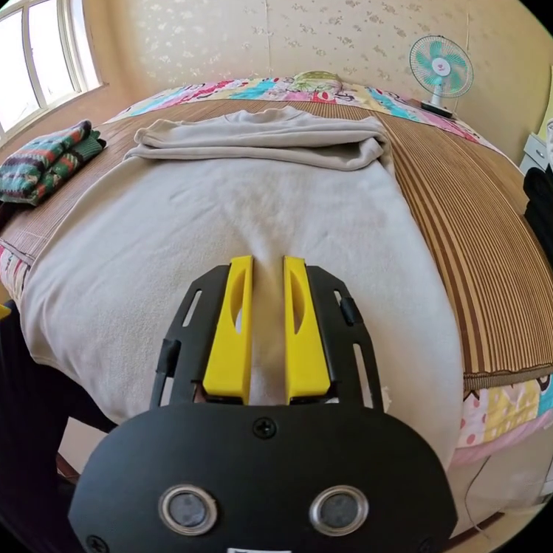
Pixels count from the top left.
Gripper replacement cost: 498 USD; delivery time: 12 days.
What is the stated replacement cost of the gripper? The stated replacement cost of the gripper is 498 USD.
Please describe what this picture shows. A black gripper with yellow fingers is positioned over a cream-coloured garment or cloth spread on a bed, with folded clothing to the left, a fan in the background and a window at the upper left.
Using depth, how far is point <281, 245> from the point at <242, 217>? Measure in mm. 58 mm
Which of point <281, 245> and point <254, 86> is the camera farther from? point <254, 86>
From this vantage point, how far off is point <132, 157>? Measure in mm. 301 mm
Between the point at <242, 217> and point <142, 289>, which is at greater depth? the point at <242, 217>
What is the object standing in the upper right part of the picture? An electric fan
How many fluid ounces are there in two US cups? There are 16 US fluid ounces in two US cups.
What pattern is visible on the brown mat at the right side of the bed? Dark and light stripes
